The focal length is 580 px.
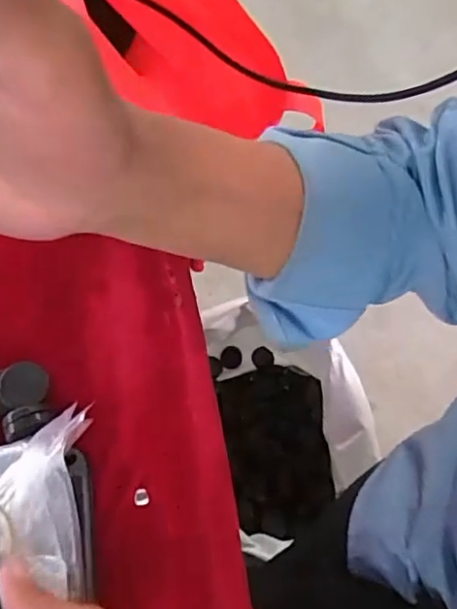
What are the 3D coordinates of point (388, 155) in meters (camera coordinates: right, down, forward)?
(0.089, -0.084, 0.321)

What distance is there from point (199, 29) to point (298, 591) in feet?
1.49

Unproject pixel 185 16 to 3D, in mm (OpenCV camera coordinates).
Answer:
(-34, -228, 440)

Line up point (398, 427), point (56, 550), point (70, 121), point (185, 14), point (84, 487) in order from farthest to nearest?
point (398, 427) → point (185, 14) → point (84, 487) → point (56, 550) → point (70, 121)

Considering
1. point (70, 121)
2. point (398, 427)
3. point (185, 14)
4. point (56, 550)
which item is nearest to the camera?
point (70, 121)

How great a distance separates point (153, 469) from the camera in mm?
408

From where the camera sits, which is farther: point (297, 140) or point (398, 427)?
point (398, 427)

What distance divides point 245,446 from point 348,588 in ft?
1.20

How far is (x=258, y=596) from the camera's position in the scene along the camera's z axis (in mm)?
493

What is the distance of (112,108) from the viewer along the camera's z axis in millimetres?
162

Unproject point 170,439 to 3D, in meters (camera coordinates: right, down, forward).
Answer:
(-0.041, 0.092, 0.418)

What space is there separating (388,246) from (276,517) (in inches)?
23.45

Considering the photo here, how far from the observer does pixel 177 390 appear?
1.408 ft

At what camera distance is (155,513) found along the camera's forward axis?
0.40m

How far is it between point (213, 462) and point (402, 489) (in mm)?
196

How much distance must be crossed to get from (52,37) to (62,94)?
1.4 centimetres

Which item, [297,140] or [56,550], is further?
[56,550]

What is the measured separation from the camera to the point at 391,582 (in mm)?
490

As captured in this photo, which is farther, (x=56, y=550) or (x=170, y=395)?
(x=170, y=395)

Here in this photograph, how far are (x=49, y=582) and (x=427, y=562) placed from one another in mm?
283

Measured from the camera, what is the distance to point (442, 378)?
1101mm

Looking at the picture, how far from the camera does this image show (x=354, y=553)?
0.51m

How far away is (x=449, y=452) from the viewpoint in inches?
20.29
